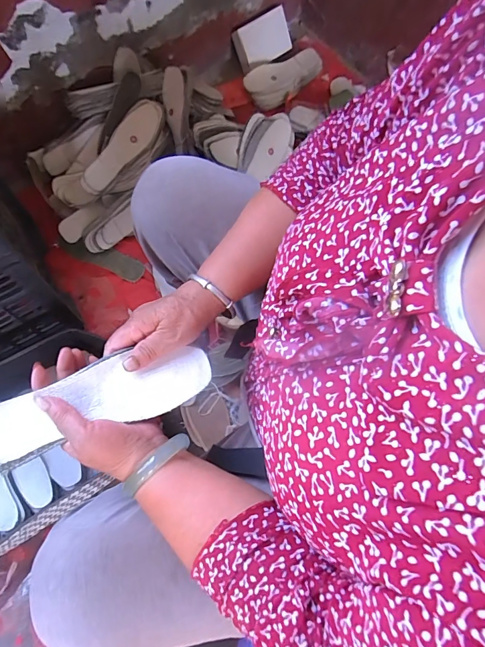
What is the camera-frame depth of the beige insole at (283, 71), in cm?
102.6
